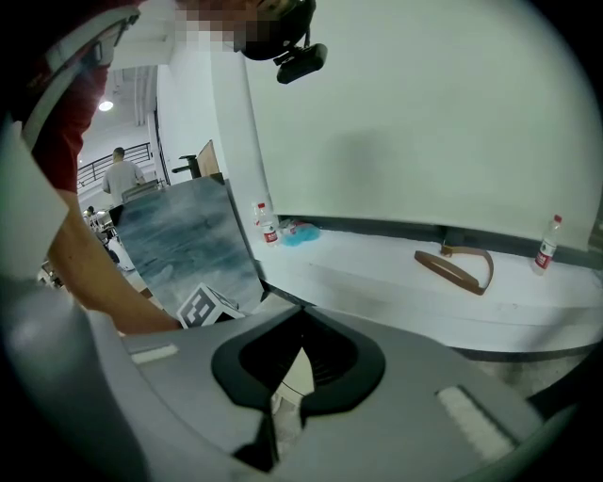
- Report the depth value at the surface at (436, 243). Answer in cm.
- 45.3 cm.
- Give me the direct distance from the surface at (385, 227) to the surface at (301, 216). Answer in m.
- 0.456 m.
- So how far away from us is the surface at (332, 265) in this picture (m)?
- 0.507 m.
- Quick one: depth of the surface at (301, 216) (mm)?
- 831 mm.
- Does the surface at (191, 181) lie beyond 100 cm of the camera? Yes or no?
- No.
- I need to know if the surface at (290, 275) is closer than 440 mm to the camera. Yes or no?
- No.
